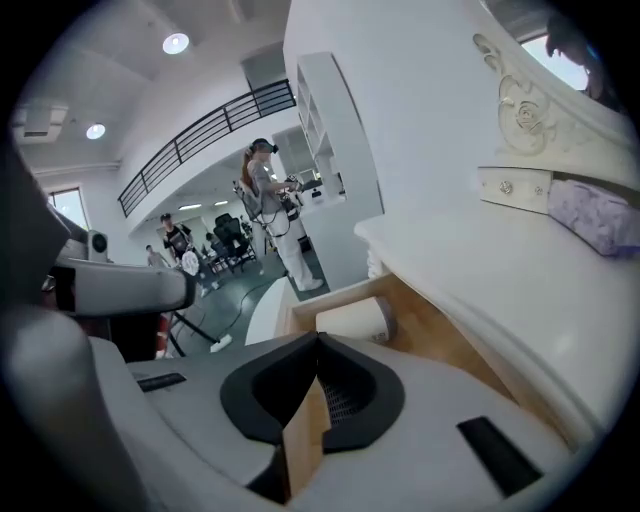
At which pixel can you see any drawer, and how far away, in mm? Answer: (441, 335), 183 mm
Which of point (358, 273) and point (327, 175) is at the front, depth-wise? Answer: point (358, 273)
